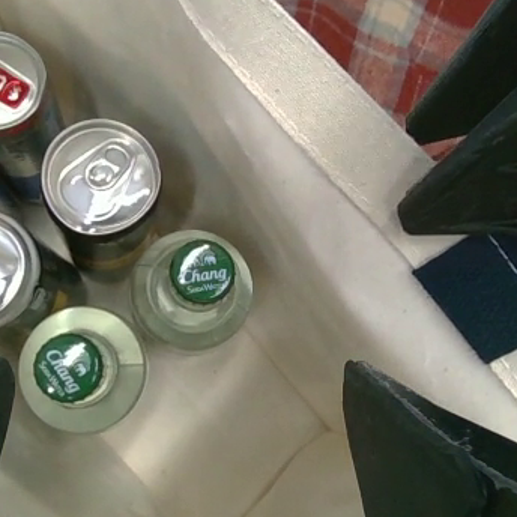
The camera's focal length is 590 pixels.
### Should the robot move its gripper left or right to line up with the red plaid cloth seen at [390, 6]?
right

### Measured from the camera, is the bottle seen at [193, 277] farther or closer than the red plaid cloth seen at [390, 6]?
closer

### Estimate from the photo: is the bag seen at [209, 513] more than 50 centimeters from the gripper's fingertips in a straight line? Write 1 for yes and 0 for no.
0

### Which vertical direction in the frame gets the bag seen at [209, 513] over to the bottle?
up

